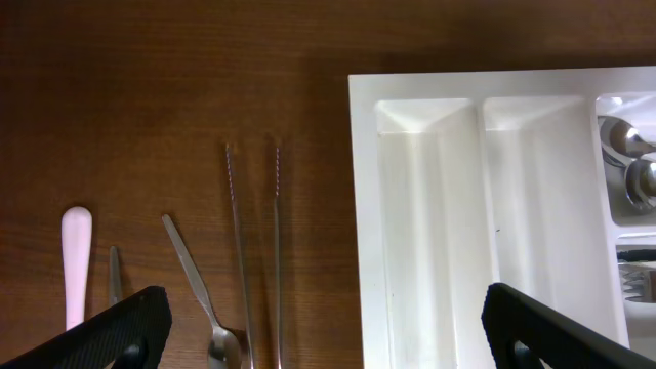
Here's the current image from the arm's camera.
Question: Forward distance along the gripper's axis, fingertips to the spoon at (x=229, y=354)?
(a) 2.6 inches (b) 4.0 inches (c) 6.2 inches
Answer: (b) 4.0 inches

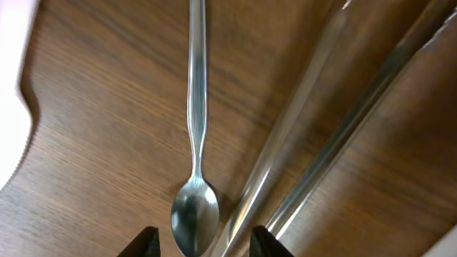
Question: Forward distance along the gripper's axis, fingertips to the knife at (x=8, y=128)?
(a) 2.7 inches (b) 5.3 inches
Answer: (a) 2.7 inches

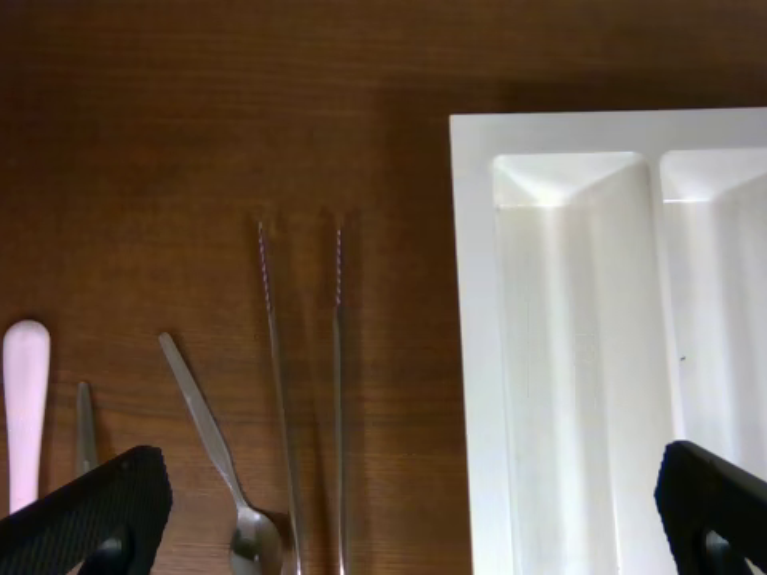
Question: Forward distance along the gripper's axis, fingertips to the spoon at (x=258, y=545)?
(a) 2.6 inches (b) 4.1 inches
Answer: (b) 4.1 inches

